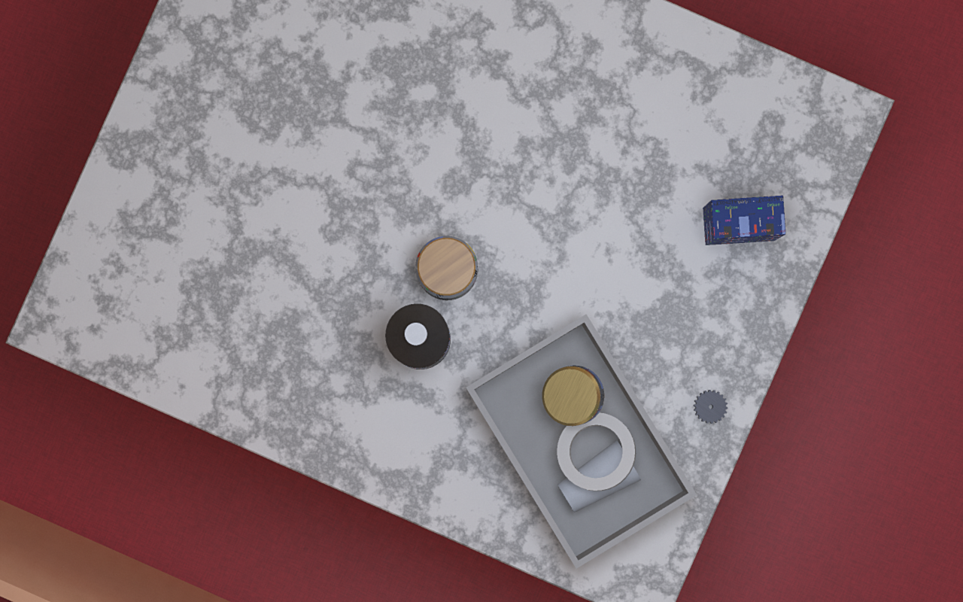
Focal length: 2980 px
From the camera, how far is the gear seen at [710, 412]?
A) 7.49 m
B) 1.44 m
C) 2.49 m
D) 4.32 m
Answer:
D
Checking: how far is the gear seen at [710, 412] from point [627, 494]?
A) 0.17 m
B) 0.08 m
C) 0.02 m
D) 0.04 m
Answer:
A
Point [293, 535] and the jar seen at [446, 268]: which one is nearer to the camera?
A) point [293, 535]
B) the jar seen at [446, 268]
Answer:
B
dist the bottle seen at [417, 336] to the can seen at [572, 395]?
A) 0.03 m
B) 0.30 m
C) 0.07 m
D) 0.14 m
Answer:
B
is the can seen at [572, 395] further away than 2 m from cam
A) No
B) Yes
Answer:
B
